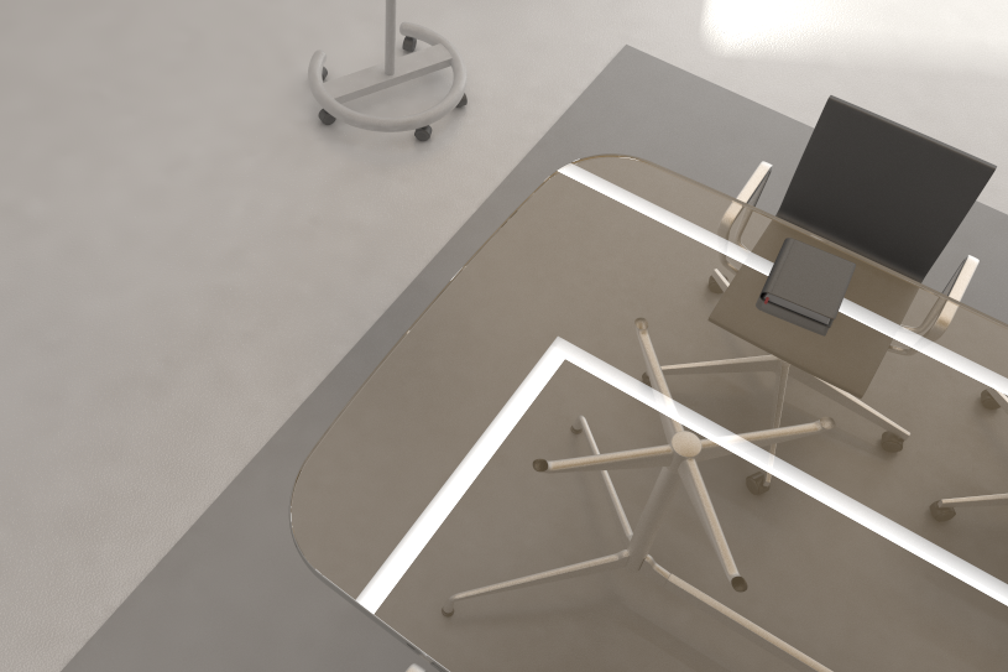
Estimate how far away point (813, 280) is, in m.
2.431
